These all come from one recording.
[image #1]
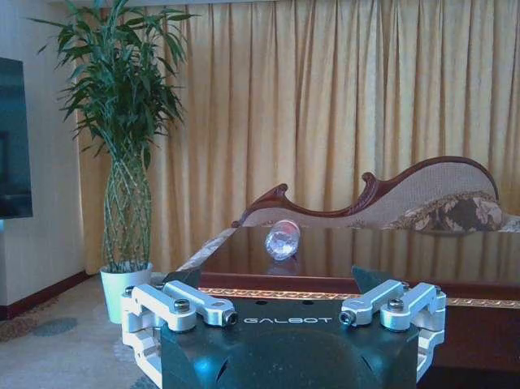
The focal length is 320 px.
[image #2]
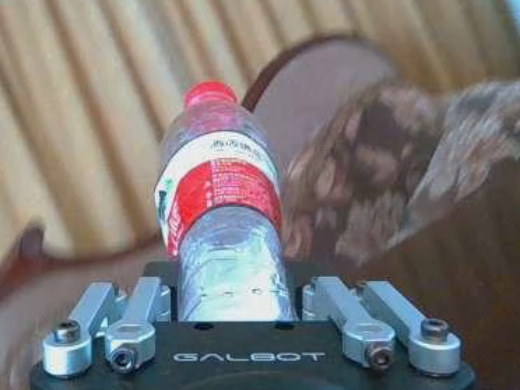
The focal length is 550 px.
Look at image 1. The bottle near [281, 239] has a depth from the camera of 0.63 metres.
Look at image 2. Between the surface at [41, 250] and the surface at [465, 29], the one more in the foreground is the surface at [41, 250].
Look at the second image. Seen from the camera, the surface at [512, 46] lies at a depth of 2.89 metres.
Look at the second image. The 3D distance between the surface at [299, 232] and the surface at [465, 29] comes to 1.81 metres.
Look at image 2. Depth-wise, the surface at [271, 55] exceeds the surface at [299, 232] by 0.84 metres.
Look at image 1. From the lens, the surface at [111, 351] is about 1.74 metres away.
